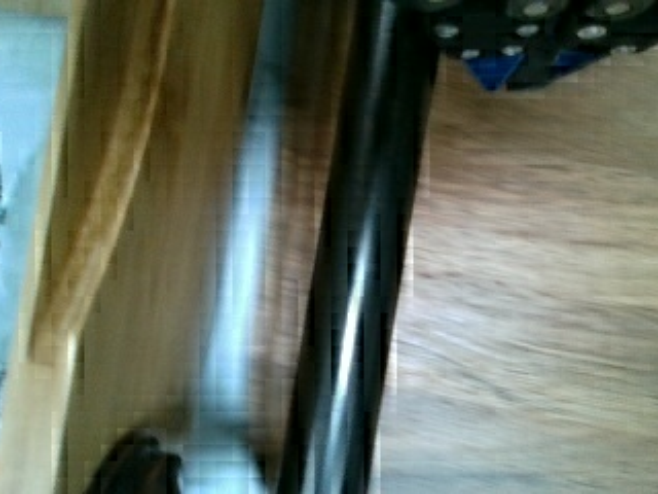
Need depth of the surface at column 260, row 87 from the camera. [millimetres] about 218 mm
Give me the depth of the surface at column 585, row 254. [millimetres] about 209 mm
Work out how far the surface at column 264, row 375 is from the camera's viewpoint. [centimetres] about 21.8 cm
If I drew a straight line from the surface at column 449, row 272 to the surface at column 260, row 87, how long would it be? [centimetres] about 9.0 cm
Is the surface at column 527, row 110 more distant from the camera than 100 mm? yes
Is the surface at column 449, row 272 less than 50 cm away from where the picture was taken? yes
